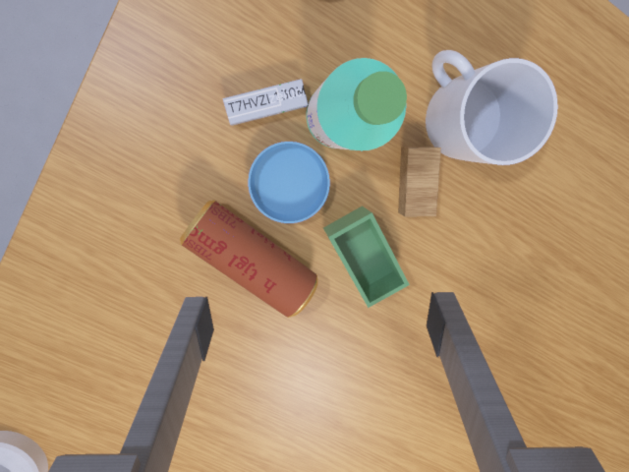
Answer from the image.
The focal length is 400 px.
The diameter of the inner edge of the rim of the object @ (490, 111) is 7.9 centimeters.
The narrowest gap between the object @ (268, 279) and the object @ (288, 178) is 1.7 centimeters.
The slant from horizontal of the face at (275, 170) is 0 degrees.
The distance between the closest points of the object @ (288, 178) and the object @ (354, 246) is 2.1 centimeters.
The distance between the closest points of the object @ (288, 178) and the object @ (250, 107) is 2.7 centimeters.
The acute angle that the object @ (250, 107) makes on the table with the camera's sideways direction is 14 degrees.
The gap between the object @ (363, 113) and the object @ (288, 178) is 1.0 centimeters.
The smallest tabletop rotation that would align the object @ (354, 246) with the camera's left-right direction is 61 degrees.
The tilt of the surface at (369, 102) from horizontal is 0 degrees.
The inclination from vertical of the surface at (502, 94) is 2 degrees.
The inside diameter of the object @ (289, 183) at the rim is 7.6 centimeters.
